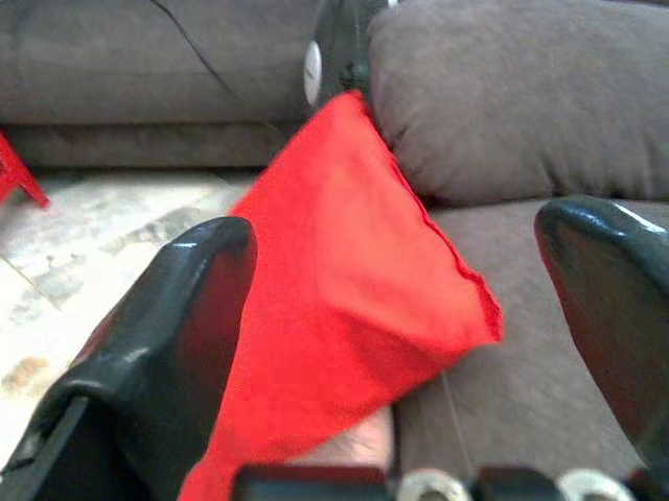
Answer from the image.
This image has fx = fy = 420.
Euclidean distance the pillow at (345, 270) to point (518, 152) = 8 inches
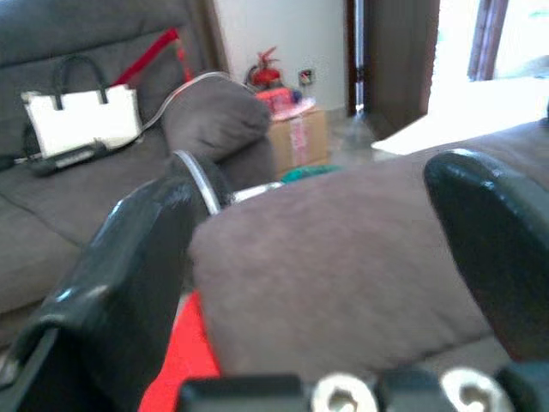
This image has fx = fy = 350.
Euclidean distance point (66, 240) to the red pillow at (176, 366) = 23 inches
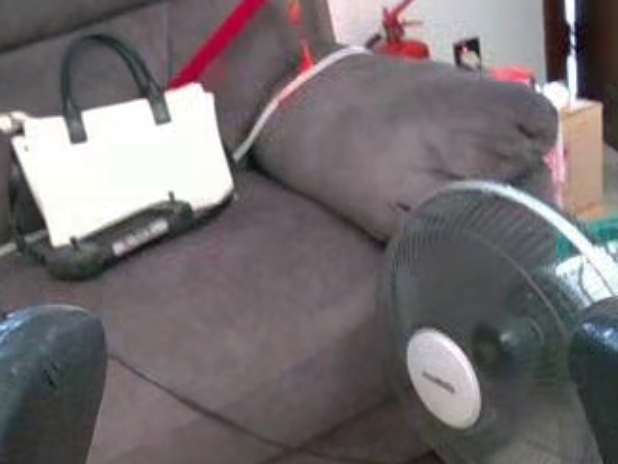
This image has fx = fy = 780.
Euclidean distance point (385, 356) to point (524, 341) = 10 inches
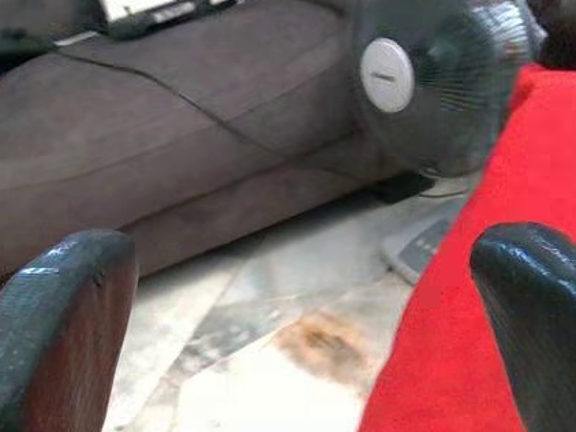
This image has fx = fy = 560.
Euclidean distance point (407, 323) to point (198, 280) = 24 inches
